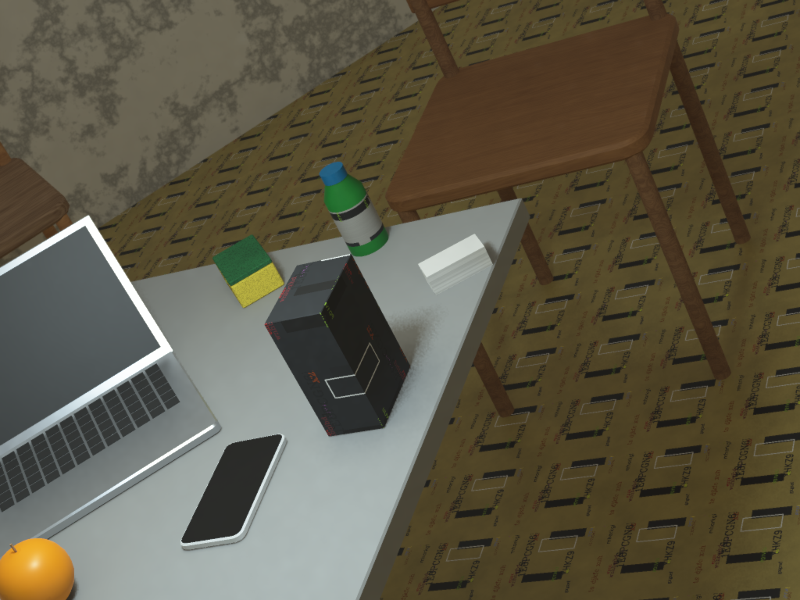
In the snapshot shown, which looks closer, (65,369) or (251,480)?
(251,480)

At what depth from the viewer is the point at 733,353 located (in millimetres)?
2603

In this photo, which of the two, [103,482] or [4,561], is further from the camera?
[103,482]

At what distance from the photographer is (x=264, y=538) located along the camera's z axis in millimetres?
1519

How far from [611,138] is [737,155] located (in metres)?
0.82

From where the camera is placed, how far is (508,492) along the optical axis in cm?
255.6

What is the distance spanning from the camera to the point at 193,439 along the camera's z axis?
1.70m

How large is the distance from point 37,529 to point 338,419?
0.35 m

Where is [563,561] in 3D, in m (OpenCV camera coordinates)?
(0.241, 0.386, 2.369)

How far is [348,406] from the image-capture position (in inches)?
62.21

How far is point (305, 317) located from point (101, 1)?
266.3 cm

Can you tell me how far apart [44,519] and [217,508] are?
22.7cm

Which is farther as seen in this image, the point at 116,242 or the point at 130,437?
the point at 116,242

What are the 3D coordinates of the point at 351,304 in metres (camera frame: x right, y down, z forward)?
(-0.047, 0.004, 1.570)

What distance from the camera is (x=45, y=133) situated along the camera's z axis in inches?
158.51

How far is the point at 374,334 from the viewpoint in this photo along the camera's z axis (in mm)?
1600

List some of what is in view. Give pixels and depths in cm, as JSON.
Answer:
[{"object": "sponge", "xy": [248, 271], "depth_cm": 190.1}, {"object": "bottle", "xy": [352, 211], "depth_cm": 186.7}]

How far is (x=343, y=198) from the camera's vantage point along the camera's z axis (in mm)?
1859
